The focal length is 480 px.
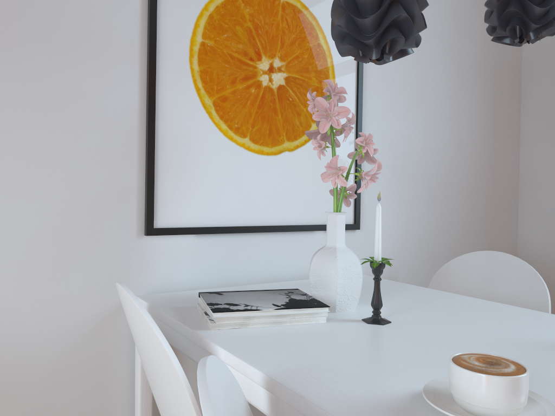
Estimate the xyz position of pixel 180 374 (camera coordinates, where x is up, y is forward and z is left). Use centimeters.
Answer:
(-29, 80, 14)

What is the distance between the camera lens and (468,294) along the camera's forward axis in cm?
171

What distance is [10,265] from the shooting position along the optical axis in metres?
1.17

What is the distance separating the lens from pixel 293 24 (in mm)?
1589

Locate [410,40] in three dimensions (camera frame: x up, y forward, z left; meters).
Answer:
(0.28, 0.84, -0.26)

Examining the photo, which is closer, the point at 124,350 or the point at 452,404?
the point at 452,404

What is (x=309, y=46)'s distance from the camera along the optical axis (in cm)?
163

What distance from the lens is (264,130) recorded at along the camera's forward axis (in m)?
1.54

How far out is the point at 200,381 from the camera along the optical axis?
0.46 metres

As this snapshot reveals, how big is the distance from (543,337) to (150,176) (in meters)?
1.01

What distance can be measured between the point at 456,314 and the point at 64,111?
43.2 inches

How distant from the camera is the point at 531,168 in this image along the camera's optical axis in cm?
227

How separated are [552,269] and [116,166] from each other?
1972mm

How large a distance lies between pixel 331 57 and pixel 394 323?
0.99 metres

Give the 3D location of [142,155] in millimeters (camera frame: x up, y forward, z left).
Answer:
(133, 1340, 336)

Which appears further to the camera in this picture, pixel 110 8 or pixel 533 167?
pixel 533 167

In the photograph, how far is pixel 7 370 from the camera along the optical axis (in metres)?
1.17

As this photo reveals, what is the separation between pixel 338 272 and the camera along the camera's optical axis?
44.9 inches

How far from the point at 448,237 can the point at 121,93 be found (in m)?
1.46

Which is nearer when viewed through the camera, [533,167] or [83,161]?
[83,161]

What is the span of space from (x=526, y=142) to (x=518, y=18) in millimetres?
1386

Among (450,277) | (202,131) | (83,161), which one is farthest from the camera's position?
(450,277)

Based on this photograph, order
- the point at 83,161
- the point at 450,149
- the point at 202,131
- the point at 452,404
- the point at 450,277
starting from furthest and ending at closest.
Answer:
the point at 450,149 → the point at 450,277 → the point at 202,131 → the point at 83,161 → the point at 452,404
